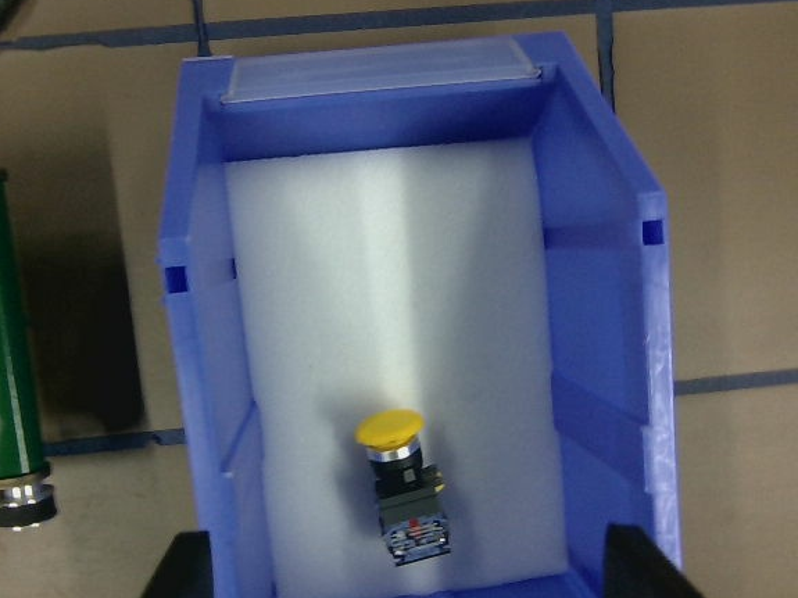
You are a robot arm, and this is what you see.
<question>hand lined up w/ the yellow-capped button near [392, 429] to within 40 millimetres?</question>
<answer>Yes</answer>
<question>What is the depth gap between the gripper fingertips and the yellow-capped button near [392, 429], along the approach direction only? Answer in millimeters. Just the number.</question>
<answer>189</answer>
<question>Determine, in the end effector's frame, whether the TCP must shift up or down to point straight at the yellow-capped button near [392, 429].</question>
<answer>down</answer>
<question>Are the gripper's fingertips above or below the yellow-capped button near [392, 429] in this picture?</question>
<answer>Below</answer>
